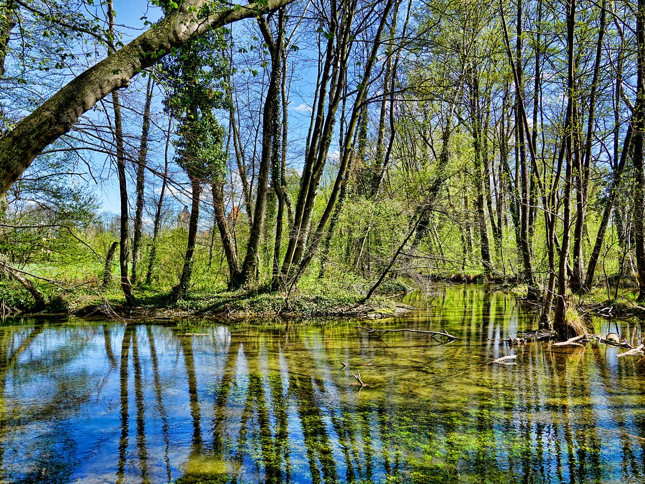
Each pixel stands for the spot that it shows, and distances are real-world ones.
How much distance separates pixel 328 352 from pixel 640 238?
9.71m

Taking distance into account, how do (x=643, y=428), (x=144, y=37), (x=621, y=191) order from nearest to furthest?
(x=144, y=37) < (x=643, y=428) < (x=621, y=191)

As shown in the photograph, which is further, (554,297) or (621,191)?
(621,191)

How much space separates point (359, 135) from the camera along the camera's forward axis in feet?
63.2

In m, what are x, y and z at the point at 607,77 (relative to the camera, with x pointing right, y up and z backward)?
(6.74, 3.89, -9.86)

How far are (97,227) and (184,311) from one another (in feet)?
36.8

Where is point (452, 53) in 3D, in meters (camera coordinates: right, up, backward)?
(4.11, 5.99, -13.33)

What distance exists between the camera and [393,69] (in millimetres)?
14798

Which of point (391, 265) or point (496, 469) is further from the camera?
point (391, 265)

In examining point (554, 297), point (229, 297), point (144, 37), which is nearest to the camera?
point (144, 37)

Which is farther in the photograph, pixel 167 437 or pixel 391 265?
pixel 391 265

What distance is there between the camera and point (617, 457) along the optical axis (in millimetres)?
3859

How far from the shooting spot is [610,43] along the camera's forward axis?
1172cm

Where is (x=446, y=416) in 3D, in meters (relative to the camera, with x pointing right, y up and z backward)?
(1.46, -2.05, -4.94)

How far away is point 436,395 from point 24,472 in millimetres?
4585

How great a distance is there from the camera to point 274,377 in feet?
22.1

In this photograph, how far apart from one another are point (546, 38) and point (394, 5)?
5.28 m

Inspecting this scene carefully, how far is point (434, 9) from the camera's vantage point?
9.96 m

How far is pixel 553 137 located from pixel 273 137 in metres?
10.5

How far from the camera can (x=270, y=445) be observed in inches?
168

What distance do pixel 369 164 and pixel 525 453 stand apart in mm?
14406

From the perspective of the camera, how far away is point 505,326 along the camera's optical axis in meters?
10.9

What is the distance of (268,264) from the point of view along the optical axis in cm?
1779
